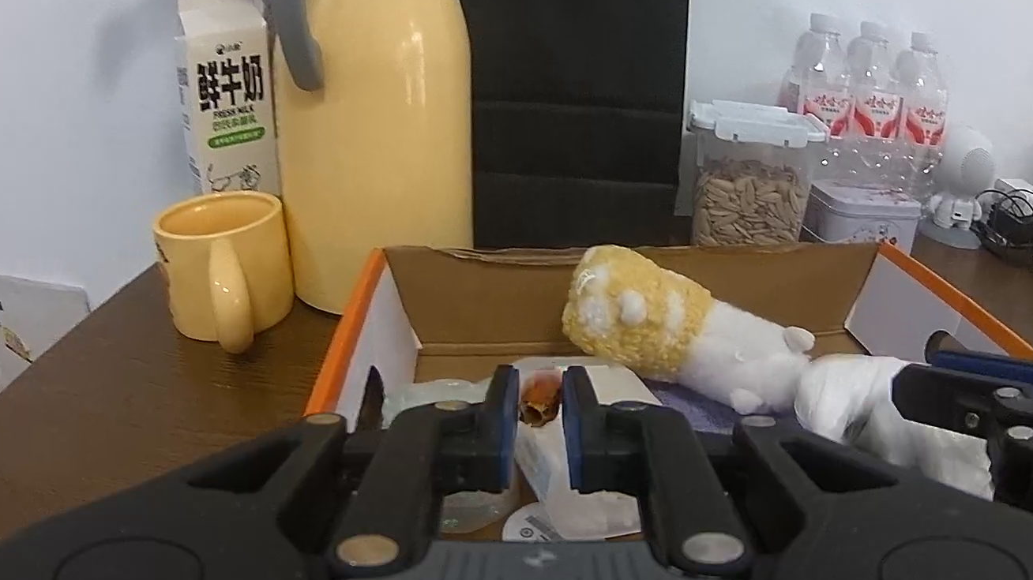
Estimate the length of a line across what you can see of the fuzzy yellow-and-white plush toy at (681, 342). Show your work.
Actual size ≈ 5.2 cm
Edges: (665, 379), (705, 288)
Size in the image = √((705 − 665)² + (379 − 288)²) = 99 px
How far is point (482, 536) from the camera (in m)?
0.210
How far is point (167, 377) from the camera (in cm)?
30.4
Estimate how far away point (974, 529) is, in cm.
5.1
